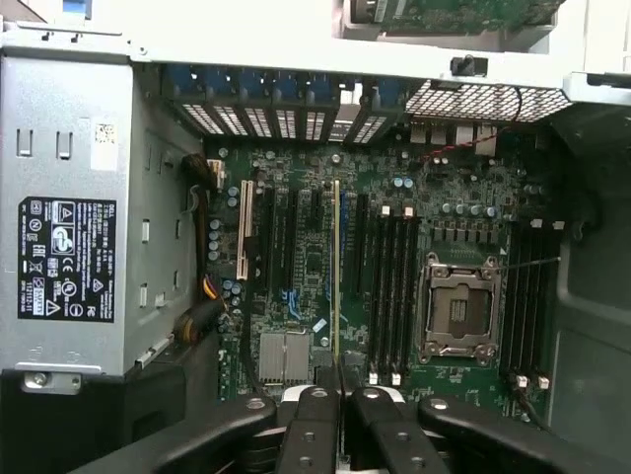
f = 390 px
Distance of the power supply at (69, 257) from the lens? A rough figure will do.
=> 0.20 m
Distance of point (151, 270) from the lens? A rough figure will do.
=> 0.24 m
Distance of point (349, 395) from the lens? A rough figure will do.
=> 0.11 m
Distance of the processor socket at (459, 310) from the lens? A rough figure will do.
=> 0.35 m
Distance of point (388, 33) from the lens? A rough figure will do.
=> 0.34 m
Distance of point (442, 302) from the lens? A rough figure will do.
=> 0.35 m
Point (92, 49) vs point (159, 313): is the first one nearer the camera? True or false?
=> true
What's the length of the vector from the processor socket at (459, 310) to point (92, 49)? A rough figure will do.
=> 0.33 m
